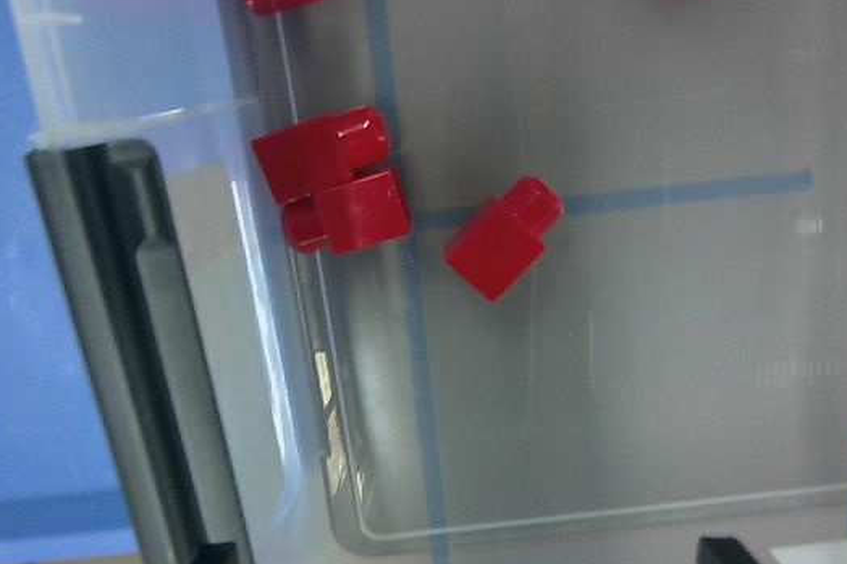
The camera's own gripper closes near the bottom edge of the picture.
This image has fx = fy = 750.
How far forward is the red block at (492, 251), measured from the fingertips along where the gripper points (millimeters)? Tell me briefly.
191mm.
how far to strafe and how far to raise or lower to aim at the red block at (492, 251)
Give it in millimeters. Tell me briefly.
The move is 26mm to the right and 53mm up.
